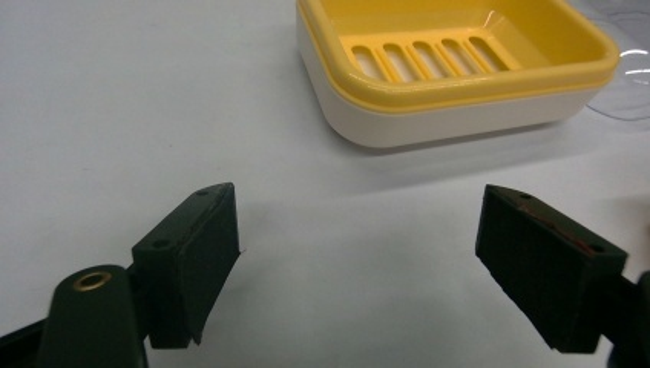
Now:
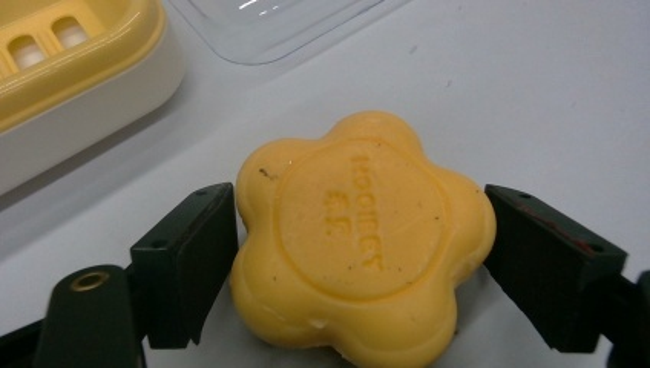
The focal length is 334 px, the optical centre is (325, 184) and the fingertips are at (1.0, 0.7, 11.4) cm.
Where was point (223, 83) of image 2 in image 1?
[587, 122]
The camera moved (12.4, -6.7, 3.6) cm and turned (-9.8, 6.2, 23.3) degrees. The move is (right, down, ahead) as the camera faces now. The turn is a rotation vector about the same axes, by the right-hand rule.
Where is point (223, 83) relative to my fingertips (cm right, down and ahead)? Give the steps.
Same point in image 1: (587, 122)
Lens distortion: small
Without the rotation = (587, 122) rotated by (9.8, -6.2, -23.3) degrees = (494, -25)
Parallax in x = 494 - 223 = 271 px
Pixels from centre = 494 - 325 = 169 px
Depth = (focal length × move right - pixels from centre × move ahead) / parallax = (334 × 12.4 - 169 × 3.6) / 271 = (4141.6 - 608.4) / 271 = 3533.2 / 271 = 13.0 cm
Right of the camera = (x - centre x) × depth / focal length = (223 - 325) × 13.0 / 334 = -4.0 cm
Down from the camera = (y - centre y) × depth / focal length = (83 - 184) × 13.0 / 334 = -3.9 cm
From the fingertips = (right, down, depth) - fingertips = (-4.0, -3.9, 13.0) - (1.0, 0.7, 11.4) = (-5.0, -4.6, 1.6) cm
If I closed now, would that point be between the fingertips? no
